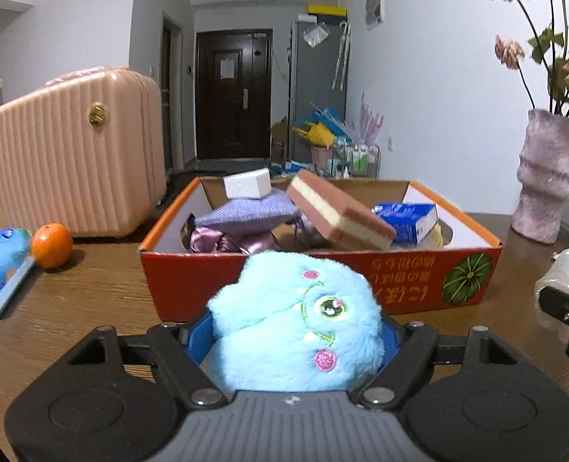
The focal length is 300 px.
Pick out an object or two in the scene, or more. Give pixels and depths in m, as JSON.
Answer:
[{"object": "purple cushion", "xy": [248, 213], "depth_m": 0.251}, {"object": "wooden table", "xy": [97, 290], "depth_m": 0.275}, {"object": "red cardboard box", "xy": [406, 278], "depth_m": 0.234}, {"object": "fluffy blue plush toy", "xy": [295, 325], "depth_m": 0.114}, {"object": "pink-and-cream sponge", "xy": [339, 215], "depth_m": 0.226}, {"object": "blue tissue pack", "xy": [407, 220], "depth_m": 0.262}]

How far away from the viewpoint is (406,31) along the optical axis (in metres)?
1.29

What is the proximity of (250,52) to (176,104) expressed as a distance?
1452mm

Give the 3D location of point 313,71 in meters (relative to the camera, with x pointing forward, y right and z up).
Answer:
(2.593, 0.275, 1.567)

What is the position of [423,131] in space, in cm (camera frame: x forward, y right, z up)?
(129.5, 68.6, 49.7)

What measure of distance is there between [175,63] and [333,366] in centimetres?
429.8

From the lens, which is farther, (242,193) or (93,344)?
(242,193)

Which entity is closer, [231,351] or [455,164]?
[231,351]

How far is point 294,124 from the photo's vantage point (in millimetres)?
2722

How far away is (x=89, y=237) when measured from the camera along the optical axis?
1.286 feet

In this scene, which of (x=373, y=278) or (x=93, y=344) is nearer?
(x=93, y=344)

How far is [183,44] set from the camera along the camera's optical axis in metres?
3.40

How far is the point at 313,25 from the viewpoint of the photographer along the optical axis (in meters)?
2.38

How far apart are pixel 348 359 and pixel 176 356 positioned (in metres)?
0.07

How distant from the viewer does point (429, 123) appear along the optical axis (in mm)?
1223

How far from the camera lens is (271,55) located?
4.01 metres

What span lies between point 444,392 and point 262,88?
477.6 cm

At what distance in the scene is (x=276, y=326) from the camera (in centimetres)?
11.4
